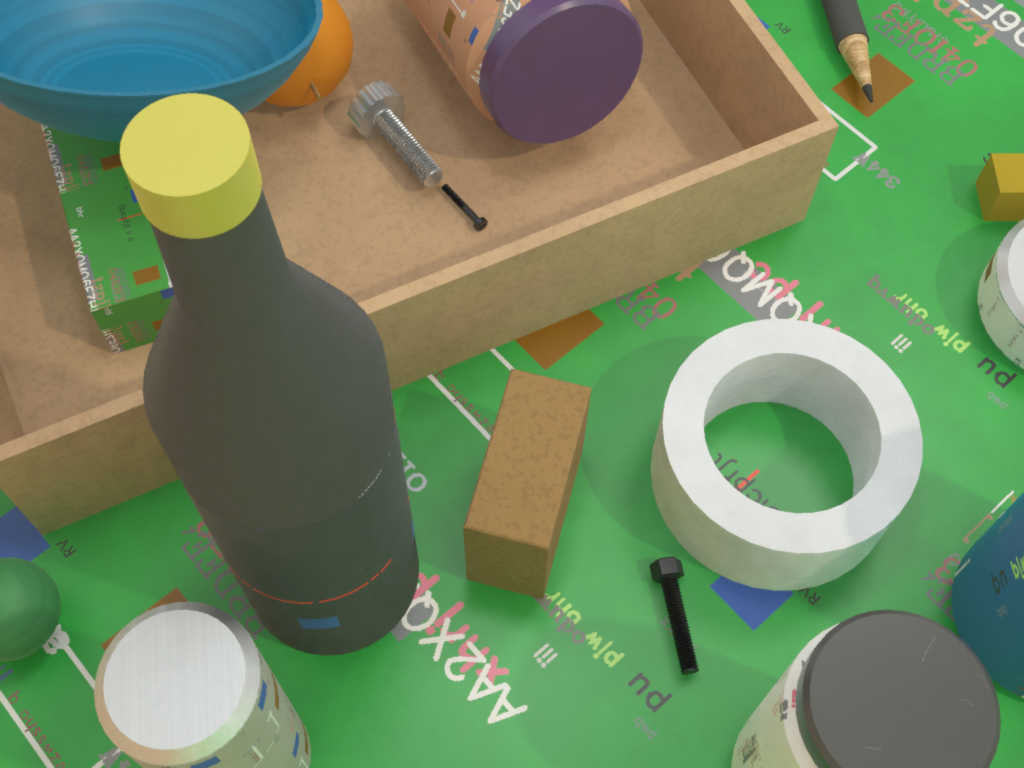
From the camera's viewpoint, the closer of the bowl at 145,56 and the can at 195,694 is the can.
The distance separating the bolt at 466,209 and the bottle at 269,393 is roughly 30 centimeters.
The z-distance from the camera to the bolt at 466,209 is 64 centimeters.
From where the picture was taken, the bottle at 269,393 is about 36 centimeters away.
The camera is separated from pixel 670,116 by 68 centimeters.
